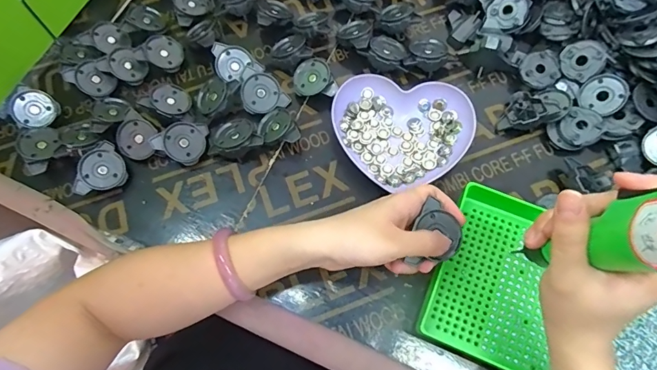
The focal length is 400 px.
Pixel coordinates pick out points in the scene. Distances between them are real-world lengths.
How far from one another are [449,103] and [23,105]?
0.465 metres

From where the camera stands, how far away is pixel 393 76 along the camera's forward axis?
47.3 cm

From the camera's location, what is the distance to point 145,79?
0.464m

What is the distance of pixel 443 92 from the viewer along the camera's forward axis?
0.448 meters

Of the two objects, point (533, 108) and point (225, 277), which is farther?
point (533, 108)

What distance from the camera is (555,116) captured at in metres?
0.427

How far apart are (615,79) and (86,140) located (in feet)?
1.836

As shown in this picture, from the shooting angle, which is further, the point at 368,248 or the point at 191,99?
the point at 191,99

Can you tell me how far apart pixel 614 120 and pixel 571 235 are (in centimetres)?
25.9

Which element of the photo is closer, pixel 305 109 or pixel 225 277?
pixel 225 277

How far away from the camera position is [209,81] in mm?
451

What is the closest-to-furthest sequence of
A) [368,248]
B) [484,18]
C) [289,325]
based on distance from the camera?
[368,248] → [289,325] → [484,18]

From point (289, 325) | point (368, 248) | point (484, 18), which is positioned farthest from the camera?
point (484, 18)

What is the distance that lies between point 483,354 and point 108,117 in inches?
17.42

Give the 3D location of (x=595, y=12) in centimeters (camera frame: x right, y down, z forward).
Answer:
(28.4, -18.3, 43.7)

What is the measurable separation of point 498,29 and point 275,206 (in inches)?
12.89

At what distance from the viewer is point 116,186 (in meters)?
0.415

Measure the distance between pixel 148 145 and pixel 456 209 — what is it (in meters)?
0.318

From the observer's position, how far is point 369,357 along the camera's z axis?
35.0cm

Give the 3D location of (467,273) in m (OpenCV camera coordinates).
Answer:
(0.131, 0.084, 0.382)

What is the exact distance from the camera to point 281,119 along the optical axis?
0.432 metres

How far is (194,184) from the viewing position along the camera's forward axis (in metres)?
0.423

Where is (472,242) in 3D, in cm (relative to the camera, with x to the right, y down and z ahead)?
(13.9, 5.6, 39.3)
